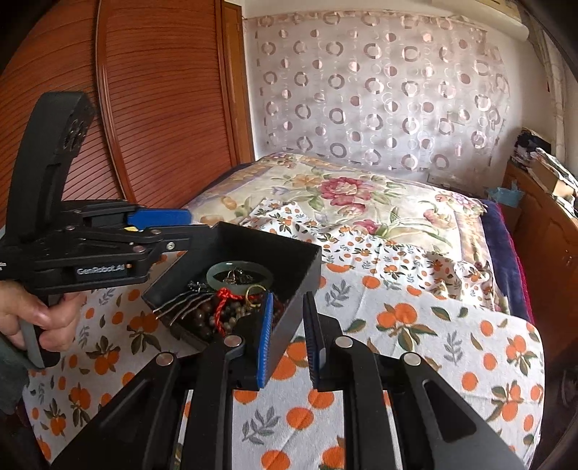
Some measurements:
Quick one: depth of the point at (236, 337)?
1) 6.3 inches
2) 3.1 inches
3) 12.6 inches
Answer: 2
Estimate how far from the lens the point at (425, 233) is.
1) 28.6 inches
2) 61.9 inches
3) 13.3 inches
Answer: 1
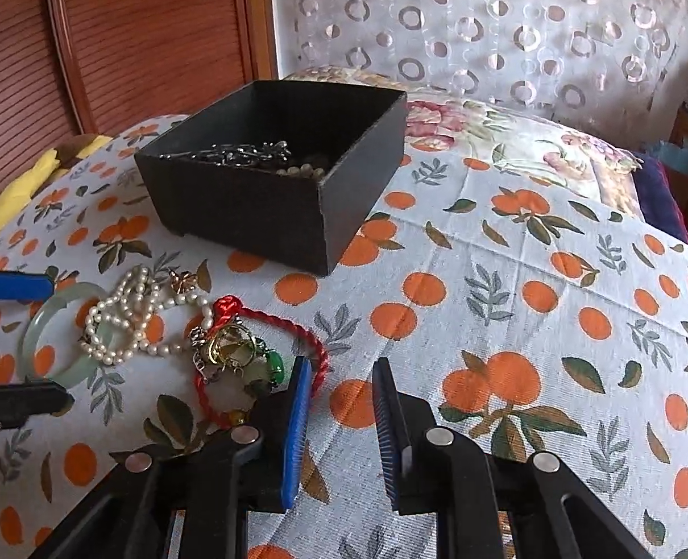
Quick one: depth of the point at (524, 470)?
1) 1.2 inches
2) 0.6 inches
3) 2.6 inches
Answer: 3
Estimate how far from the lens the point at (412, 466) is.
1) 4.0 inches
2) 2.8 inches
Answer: 2
